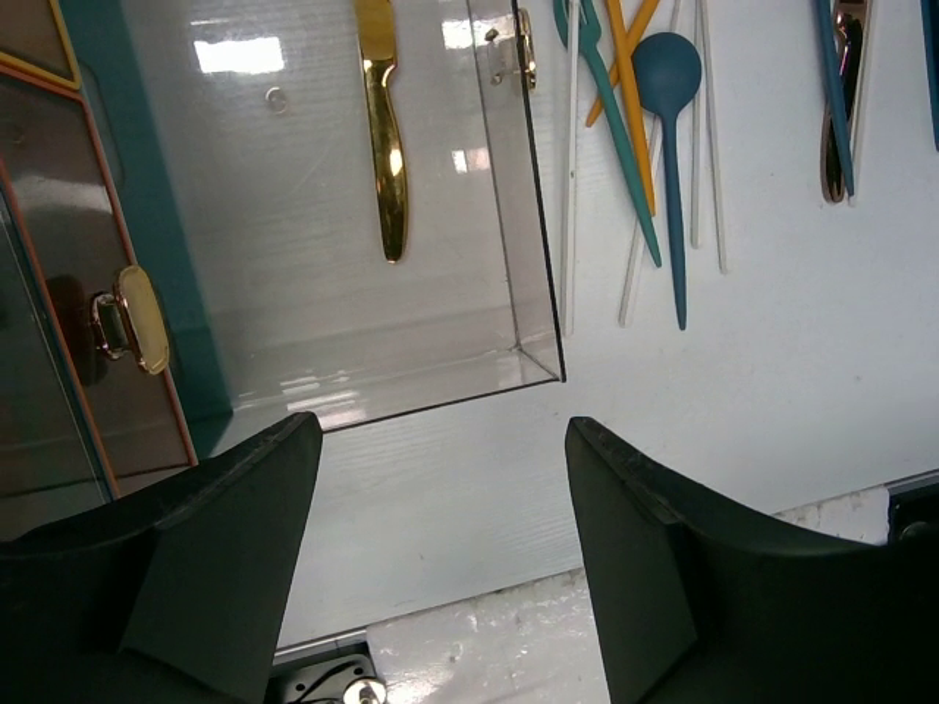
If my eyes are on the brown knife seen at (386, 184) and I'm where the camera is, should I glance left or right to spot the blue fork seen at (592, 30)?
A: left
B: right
B
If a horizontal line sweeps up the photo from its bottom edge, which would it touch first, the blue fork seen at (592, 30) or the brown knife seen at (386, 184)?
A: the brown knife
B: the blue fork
A
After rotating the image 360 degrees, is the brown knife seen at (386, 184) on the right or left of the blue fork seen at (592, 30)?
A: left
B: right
A
